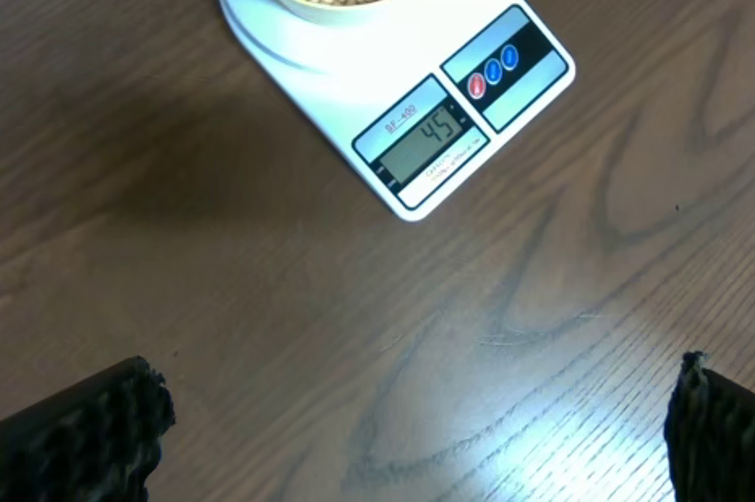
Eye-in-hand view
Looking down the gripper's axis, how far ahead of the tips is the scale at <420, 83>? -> Roughly 25 centimeters.
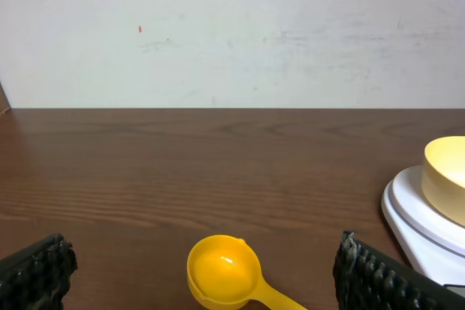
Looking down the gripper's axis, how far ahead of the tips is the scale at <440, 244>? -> Roughly 12 centimeters.
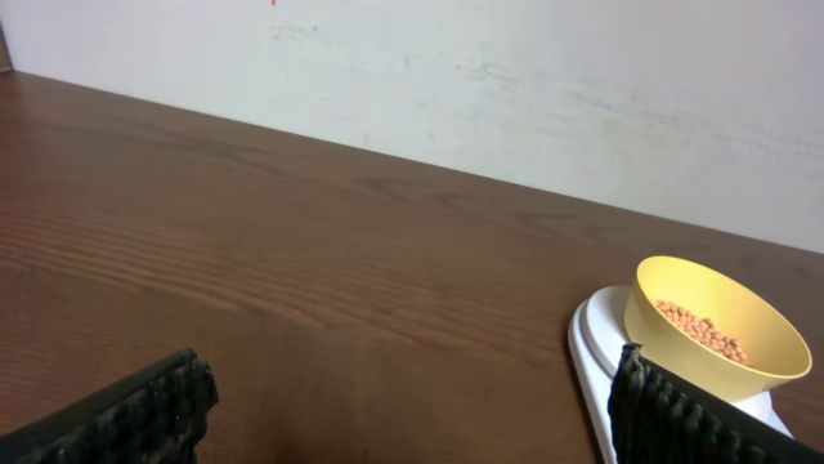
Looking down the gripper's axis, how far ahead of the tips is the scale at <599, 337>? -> Roughly 18 centimeters.
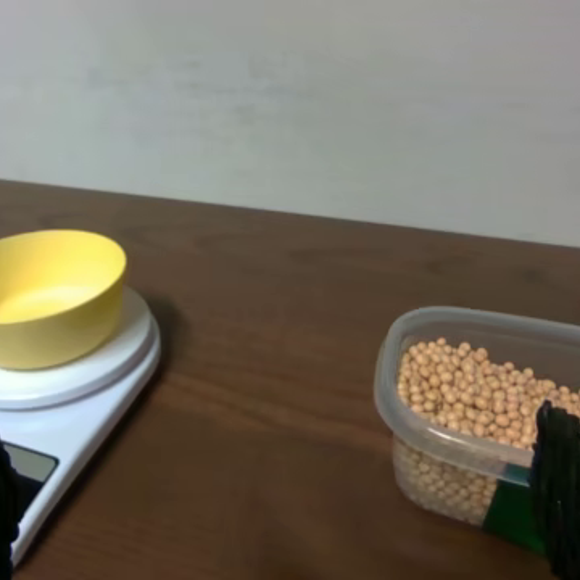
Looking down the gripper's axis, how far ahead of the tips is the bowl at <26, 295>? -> Roughly 27 centimeters.
